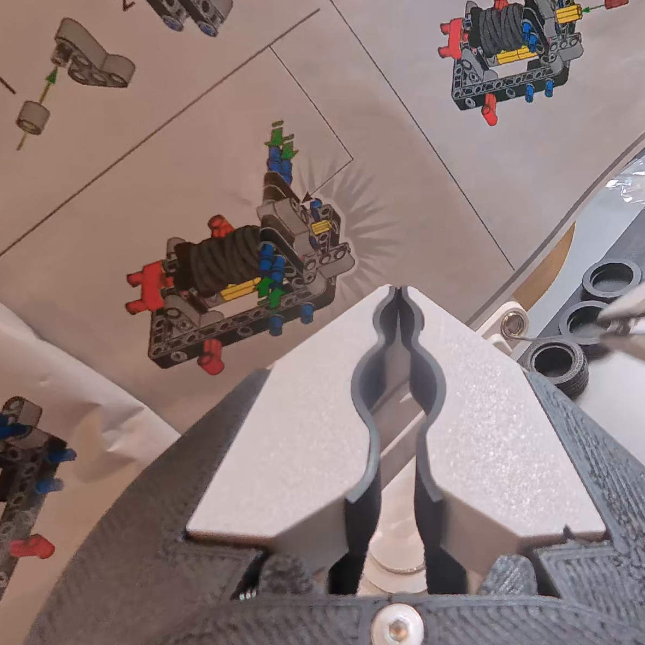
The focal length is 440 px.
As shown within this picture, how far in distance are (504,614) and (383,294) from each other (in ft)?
0.285

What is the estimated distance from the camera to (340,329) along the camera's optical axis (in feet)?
0.363

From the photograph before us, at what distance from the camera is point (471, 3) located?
14.7 cm

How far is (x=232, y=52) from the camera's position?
0.439 ft

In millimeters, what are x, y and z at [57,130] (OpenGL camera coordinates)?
(-64, 49, -128)

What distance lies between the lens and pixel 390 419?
0.153 meters

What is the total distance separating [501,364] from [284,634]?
0.217 ft

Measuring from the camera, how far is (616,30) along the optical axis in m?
0.164

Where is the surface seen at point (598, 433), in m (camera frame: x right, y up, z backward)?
(0.051, -0.020, -0.072)

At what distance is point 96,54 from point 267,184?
0.050 meters

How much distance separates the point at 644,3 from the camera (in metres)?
0.166

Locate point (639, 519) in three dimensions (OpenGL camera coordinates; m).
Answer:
(0.048, -0.030, -0.058)

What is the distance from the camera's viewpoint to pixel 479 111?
0.495ft

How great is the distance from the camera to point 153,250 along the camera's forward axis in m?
0.135

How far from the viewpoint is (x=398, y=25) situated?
0.140 metres
